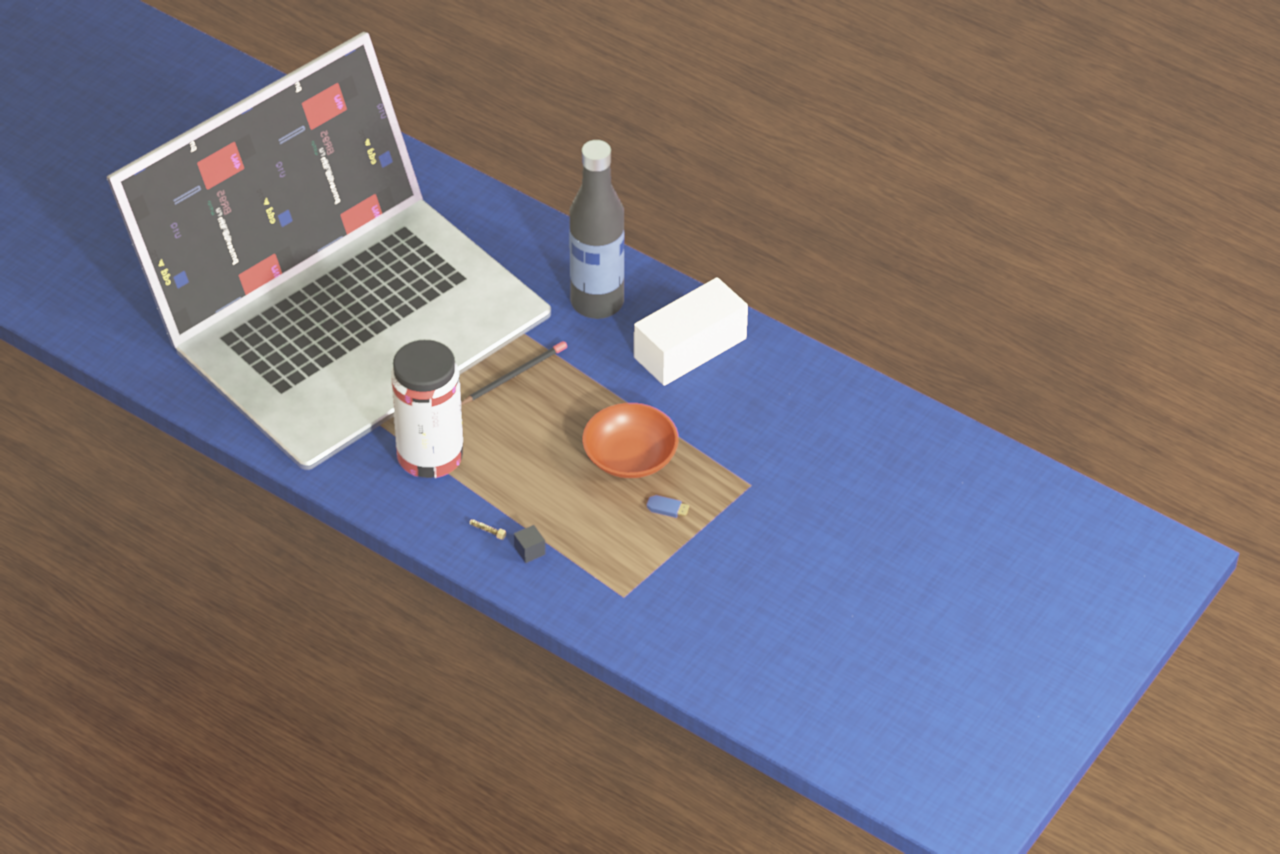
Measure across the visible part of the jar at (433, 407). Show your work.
Actual size ≈ 6.9 cm
Edge pixels: (394, 410), (460, 406)
Apparent size = √((460 − 394)² + (410 − 406)²) = 66 px
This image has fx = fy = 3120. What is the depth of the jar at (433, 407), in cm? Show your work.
Distance from the camera = focal length × actual size / apparent size = 3120 × 6.9 / 66 = 326.2 cm
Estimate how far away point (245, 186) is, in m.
3.435
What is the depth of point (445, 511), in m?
3.297
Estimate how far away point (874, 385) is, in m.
3.419
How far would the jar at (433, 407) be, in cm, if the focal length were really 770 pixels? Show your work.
Distance from the camera = focal length × actual size / apparent size = 770 × 6.9 / 66 = 80.5 cm
